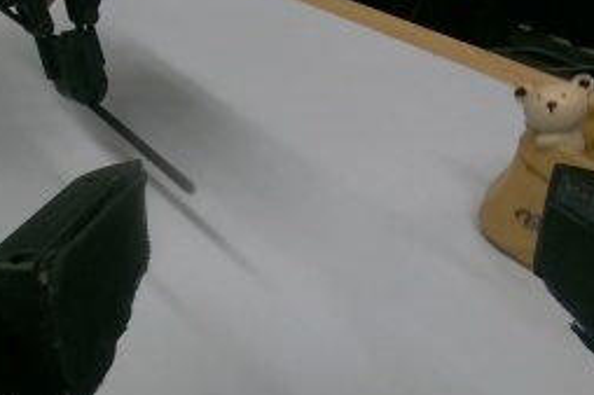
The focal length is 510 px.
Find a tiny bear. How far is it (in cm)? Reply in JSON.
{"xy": [555, 101], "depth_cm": 23.7}
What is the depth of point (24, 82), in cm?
41.7
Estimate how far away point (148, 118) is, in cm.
38.5
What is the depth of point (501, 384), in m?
0.229
